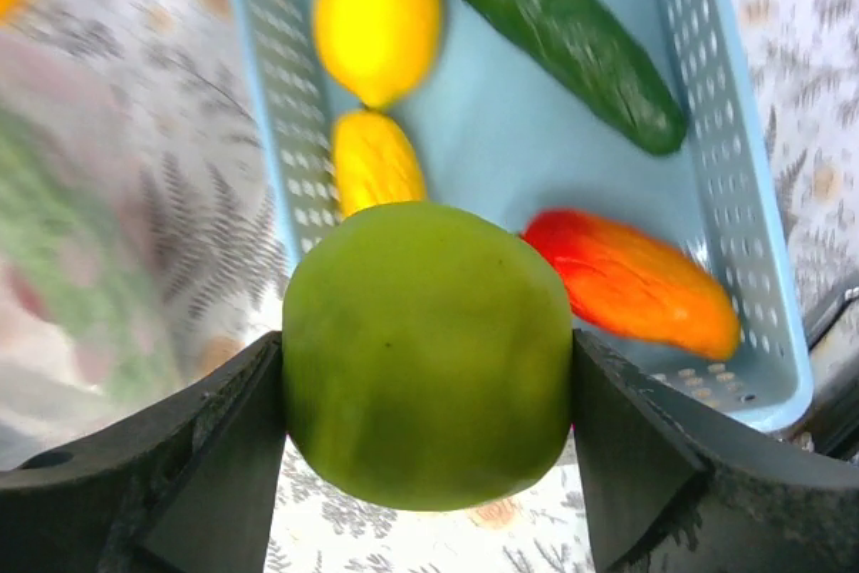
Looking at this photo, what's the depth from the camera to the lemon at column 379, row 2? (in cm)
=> 30
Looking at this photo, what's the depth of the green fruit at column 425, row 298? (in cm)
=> 11
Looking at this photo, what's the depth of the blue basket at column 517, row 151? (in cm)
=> 35
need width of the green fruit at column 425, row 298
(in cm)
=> 6
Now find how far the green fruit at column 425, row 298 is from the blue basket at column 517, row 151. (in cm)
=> 25
